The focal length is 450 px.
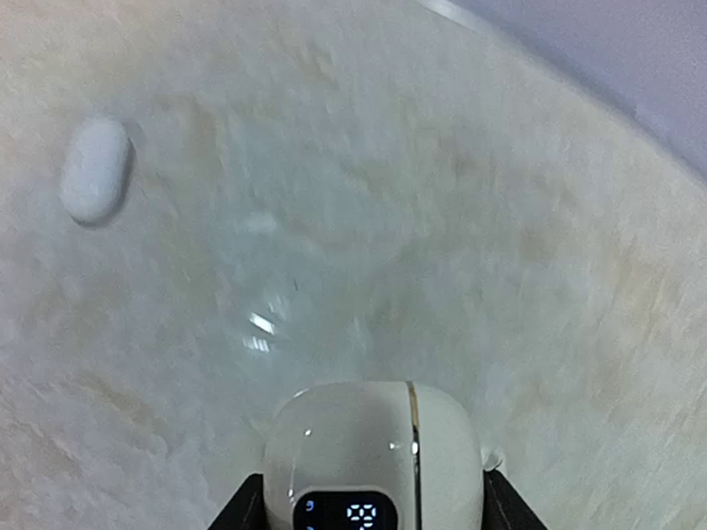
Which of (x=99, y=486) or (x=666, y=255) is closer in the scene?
(x=99, y=486)

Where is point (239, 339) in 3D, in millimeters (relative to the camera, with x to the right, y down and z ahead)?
(-63, 41, 242)

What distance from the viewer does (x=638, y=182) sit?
0.33m

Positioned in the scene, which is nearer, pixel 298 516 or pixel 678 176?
pixel 298 516

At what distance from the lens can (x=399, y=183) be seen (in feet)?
0.93

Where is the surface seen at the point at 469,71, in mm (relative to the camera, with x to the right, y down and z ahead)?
(90, -151, 323)

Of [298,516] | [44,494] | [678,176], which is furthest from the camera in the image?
[678,176]

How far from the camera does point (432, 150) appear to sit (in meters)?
0.30

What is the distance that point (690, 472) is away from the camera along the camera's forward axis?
262mm

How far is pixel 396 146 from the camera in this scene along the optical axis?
292 mm

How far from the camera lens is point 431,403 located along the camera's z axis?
0.271ft

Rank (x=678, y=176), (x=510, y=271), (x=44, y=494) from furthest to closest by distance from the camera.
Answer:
1. (x=678, y=176)
2. (x=510, y=271)
3. (x=44, y=494)

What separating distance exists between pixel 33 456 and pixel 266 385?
0.15 m

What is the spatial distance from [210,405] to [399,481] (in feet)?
0.60

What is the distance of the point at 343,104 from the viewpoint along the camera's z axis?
295mm

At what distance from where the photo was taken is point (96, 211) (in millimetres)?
247

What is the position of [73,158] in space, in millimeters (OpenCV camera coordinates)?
(-183, -69, 253)

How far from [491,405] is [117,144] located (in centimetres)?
28.6

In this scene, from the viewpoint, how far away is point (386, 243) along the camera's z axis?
271mm

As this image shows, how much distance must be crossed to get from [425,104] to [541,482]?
26.7 centimetres

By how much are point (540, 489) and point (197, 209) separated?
27.2cm

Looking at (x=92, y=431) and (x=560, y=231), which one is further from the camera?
(x=560, y=231)

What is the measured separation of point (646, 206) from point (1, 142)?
1.639ft
